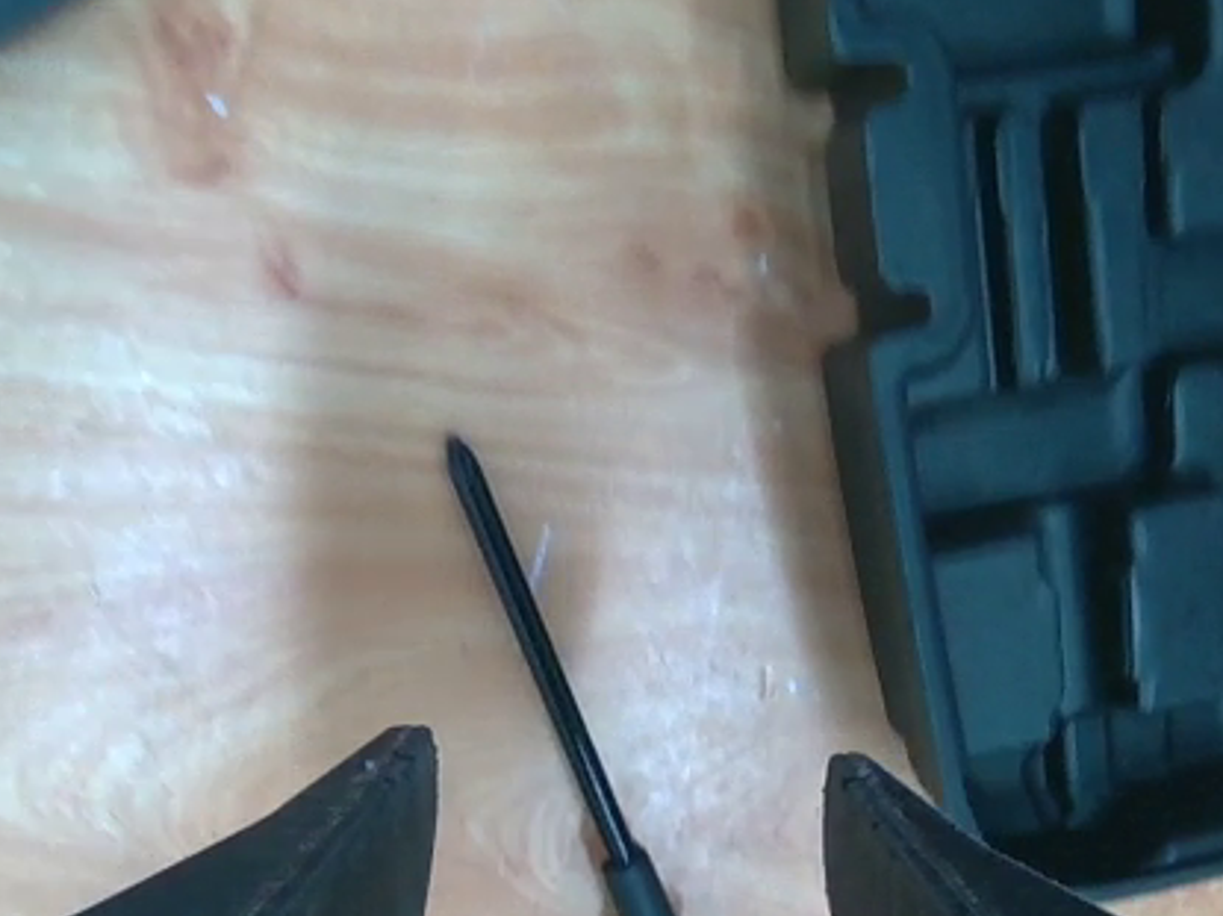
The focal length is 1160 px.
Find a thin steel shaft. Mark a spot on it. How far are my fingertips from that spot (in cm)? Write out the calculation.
Where the fingertips would meet: at (625, 772), depth ≈ 14.9 cm
Thin steel shaft: at (467, 472), depth ≈ 19.7 cm
Forward = object depth - fingertip depth = 19.7 - 14.9 = 4.8 cm
Right of the fingertips ≈ -2.7 cm
Down from the fingertips ≈ -4.5 cm
Total distance = sqrt(forward^2 + right^2 + down^2) = sqrt(4.8^2 + (-2.7)^2 + (-4.5)^2) = 7.1 cm
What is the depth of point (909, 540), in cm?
18.4
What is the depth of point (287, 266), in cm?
18.5
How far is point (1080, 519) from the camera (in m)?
0.207
